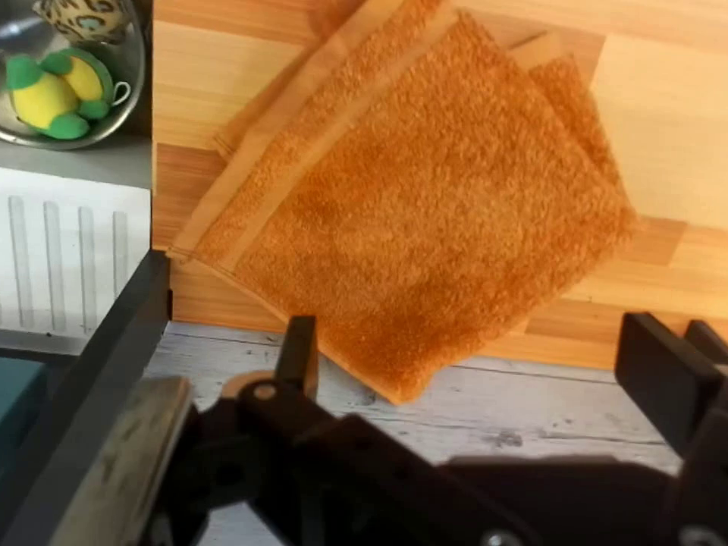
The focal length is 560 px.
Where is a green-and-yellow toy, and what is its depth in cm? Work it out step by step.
Position in the image: (44, 97)
Edges: (28, 125), (60, 77)
Size in pixels = sqrt((60 - 28)**2 + (125 - 77)**2) = 58 px
True size ~ 3.4 cm
Depth = focal length * true size / size in pixels = 560 * 3.4 / 58 = 32.8 cm
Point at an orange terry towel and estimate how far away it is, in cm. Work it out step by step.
Position in the image: (408, 214)
Edges: (326, 351), (521, 60)
Size in pixels = sqrt((521 - 326)**2 + (351 - 60)**2) = 350 px
True size ~ 18.9 cm
Depth = focal length * true size / size in pixels = 560 * 18.9 / 350 = 30.2 cm
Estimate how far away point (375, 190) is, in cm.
29.5
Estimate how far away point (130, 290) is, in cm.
28.5
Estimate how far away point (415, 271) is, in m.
0.320
